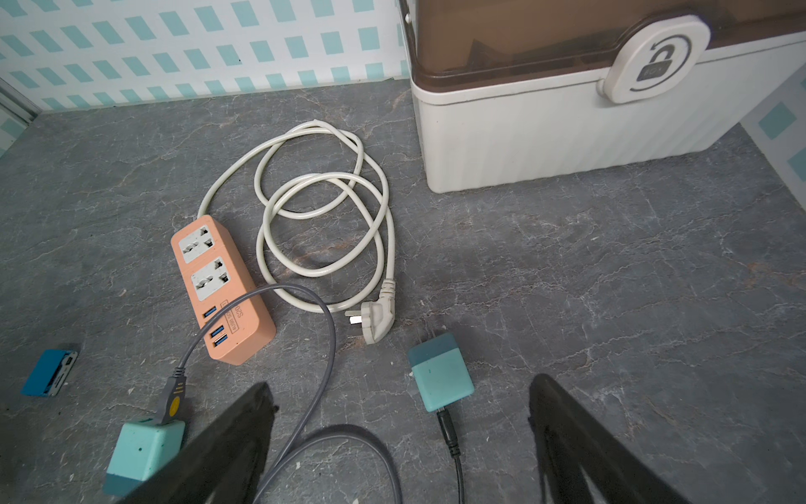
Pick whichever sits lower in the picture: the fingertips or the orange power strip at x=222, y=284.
In the picture, the fingertips appear lower than the orange power strip at x=222, y=284.

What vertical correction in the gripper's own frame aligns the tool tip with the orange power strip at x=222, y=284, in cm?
Go 7.2 cm down.

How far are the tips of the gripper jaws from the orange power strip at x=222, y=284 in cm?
Something like 25.7 cm.

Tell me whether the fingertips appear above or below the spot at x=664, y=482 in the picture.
In the picture, the fingertips are above the spot at x=664, y=482.

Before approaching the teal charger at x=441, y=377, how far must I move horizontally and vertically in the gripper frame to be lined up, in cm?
The gripper should go 3.5 cm right and 10.0 cm down.

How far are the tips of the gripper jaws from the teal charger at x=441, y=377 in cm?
Something like 14.1 cm.

